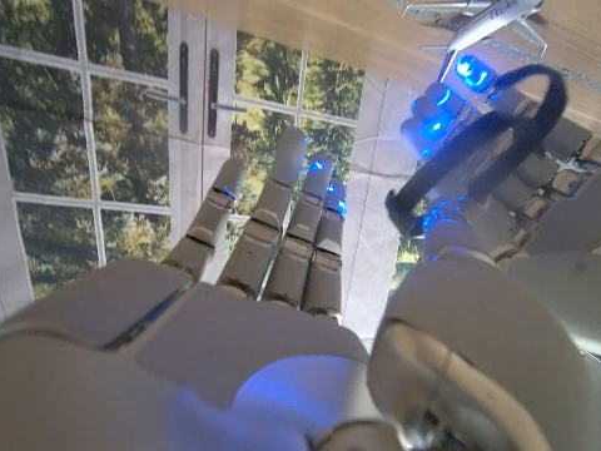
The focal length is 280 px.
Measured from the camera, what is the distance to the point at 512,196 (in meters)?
0.164

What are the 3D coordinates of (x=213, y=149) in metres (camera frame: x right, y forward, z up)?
(-0.149, 0.506, 0.121)

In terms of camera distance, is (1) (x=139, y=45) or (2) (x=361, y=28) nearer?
(2) (x=361, y=28)

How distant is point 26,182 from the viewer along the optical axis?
1.586ft

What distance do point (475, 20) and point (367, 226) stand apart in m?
0.408

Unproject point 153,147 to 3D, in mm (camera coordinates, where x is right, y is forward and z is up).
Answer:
(-242, 492, 119)

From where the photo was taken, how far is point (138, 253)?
1.781ft

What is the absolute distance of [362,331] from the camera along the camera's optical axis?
0.665 meters

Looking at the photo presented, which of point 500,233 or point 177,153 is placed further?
point 177,153

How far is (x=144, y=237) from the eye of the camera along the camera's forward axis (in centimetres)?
53.6

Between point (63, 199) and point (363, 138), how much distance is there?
53.0 cm

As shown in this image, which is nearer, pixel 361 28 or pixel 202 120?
pixel 361 28

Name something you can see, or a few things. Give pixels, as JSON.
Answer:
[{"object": "airplane", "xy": [475, 15]}, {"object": "strap", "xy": [481, 119]}]

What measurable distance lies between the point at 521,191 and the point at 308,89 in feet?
1.355

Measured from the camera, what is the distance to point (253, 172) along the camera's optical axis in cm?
52.8

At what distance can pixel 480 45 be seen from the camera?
0.939ft

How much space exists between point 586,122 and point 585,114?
65mm

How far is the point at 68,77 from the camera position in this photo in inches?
17.77
